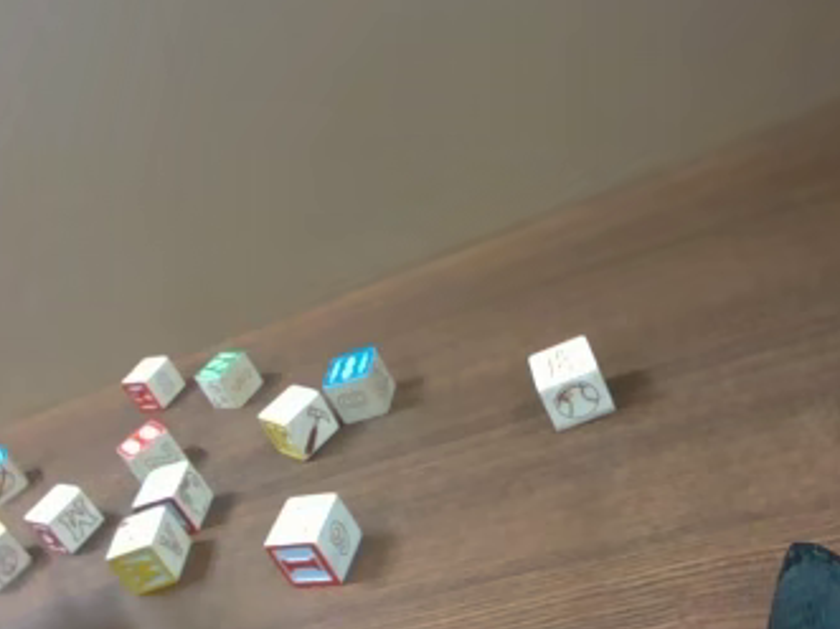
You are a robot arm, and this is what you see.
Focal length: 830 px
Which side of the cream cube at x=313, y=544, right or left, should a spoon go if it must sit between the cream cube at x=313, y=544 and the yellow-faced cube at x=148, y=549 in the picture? left
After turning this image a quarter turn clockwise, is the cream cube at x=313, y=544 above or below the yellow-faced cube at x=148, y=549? below
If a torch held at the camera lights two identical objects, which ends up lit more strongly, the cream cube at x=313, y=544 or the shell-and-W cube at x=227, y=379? the cream cube
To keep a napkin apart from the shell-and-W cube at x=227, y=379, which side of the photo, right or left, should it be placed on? right
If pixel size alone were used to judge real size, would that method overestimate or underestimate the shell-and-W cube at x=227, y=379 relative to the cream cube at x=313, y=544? underestimate
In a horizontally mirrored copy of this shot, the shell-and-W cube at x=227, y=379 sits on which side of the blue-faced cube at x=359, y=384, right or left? right
